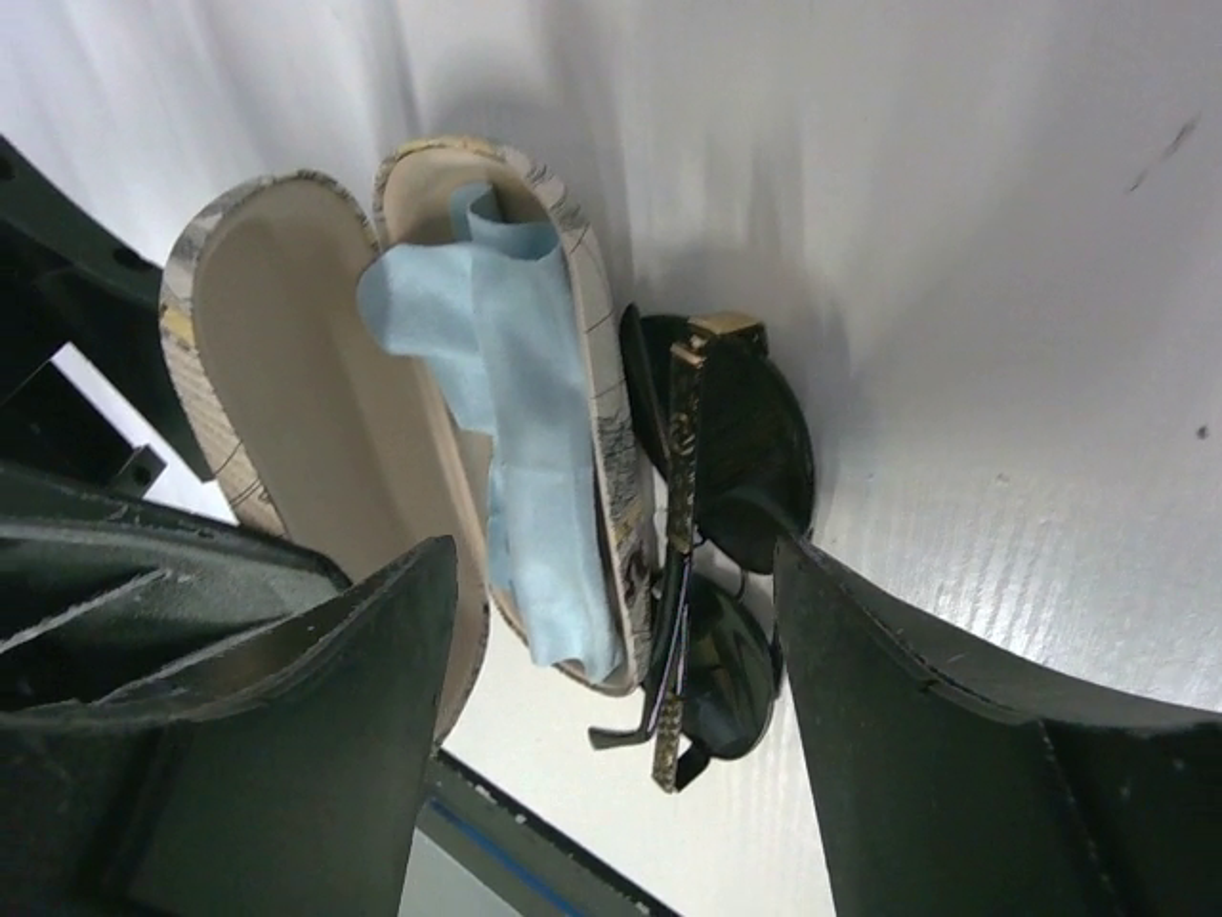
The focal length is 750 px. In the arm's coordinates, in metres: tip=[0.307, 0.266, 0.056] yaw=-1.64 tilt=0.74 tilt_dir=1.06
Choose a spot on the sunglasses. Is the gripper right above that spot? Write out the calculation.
Sunglasses: pixel (749, 459)
Where the gripper would land: (671, 501)
Error right in the image ~ 0.012 m
Error up in the image ~ 0.011 m
Image right, in the arm's axes = (cos(yaw), sin(yaw)) = (cos(-1.64), sin(-1.64)) = (-0.069, -0.998)
Image up, in the arm's axes = (-sin(yaw), cos(yaw)) = (0.998, -0.069)
Move = error right * image right + error up * image up = 0.012 * (-0.069, -0.998) + 0.011 * (0.998, -0.069) = (0.010, -0.013) m
Target = tip + move = (0.307, 0.266) + (0.010, -0.013) = (0.317, 0.253) m
Distance to move = sqrt(0.010**2 + (-0.013)**2) = 0.016 m
Lined up (within 0.02 m)? 0.016 < 0.02, so yes
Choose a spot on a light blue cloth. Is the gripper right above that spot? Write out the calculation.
Light blue cloth: pixel (512, 411)
Where the gripper would land: (671, 501)
Error right in the image ~ -0.039 m
Error up in the image ~ 0.012 m
Image right, in the arm's axes = (cos(yaw), sin(yaw)) = (cos(-1.64), sin(-1.64)) = (-0.069, -0.998)
Image up, in the arm's axes = (-sin(yaw), cos(yaw)) = (0.998, -0.069)
Move = error right * image right + error up * image up = -0.039 * (-0.069, -0.998) + 0.012 * (0.998, -0.069) = (0.015, 0.038) m
Target = tip + move = (0.307, 0.266) + (0.015, 0.038) = (0.322, 0.304) m
Distance to move = sqrt(0.015**2 + 0.038**2) = 0.041 m
Lined up (within 0.02 m)? 0.041 >= 0.02, so no
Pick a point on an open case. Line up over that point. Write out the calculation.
Open case: pixel (287, 363)
Where the gripper would land: (671, 501)
Error right in the image ~ -0.077 m
Error up in the image ~ 0.025 m
Image right, in the arm's axes = (cos(yaw), sin(yaw)) = (cos(-1.64), sin(-1.64)) = (-0.069, -0.998)
Image up, in the arm's axes = (-sin(yaw), cos(yaw)) = (0.998, -0.069)
Move = error right * image right + error up * image up = -0.077 * (-0.069, -0.998) + 0.025 * (0.998, -0.069) = (0.030, 0.075) m
Target = tip + move = (0.307, 0.266) + (0.030, 0.075) = (0.337, 0.341) m
Distance to move = sqrt(0.030**2 + 0.075**2) = 0.081 m
Lined up already (within 0.02 m)? 0.081 >= 0.02, so no
